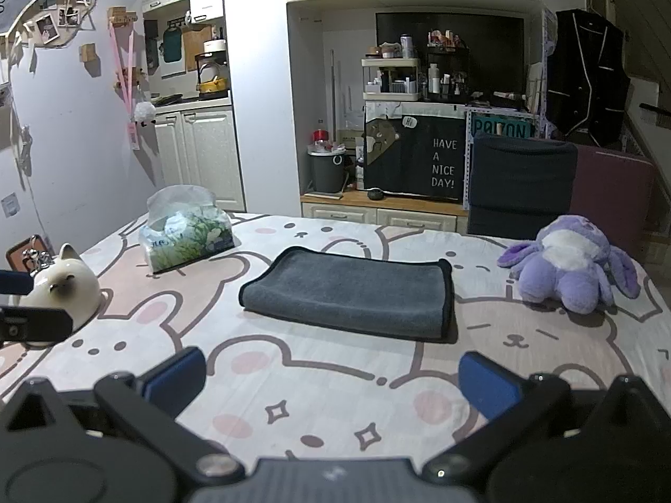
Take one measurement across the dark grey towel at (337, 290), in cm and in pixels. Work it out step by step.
True span ≈ 31.0 cm
Edges: (247, 283), (453, 301)
Span in pixels = √((453 - 247)² + (301 - 283)²) = 207 px
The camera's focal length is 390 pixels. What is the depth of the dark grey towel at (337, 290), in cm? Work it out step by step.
Distance = focal length × true span / span in pixels = 390 × 31.0 / 207 = 58.4 cm
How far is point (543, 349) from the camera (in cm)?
46.6
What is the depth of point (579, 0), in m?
1.40
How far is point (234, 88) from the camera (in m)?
2.34
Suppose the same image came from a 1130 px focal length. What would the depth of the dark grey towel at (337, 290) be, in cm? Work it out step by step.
Distance = focal length × true span / span in pixels = 1130 × 31.0 / 207 = 169.2 cm
